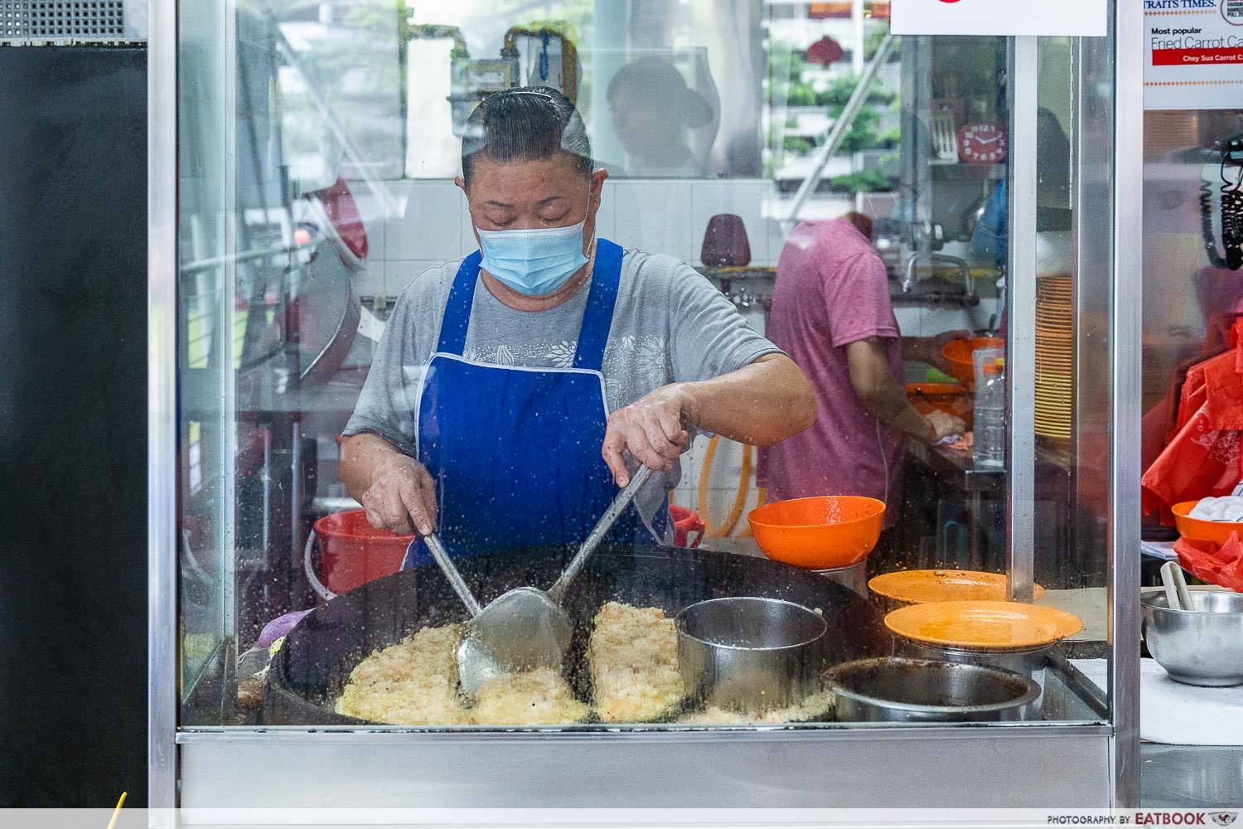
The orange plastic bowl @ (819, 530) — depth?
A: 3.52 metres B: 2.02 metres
B
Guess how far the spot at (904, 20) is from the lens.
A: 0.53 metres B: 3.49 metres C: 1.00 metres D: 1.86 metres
D
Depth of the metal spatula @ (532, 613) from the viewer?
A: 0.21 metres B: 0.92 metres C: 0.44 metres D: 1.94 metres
D
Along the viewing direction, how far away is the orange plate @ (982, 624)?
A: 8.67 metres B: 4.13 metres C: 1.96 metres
C
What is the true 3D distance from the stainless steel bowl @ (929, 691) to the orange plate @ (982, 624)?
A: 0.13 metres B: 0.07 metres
A
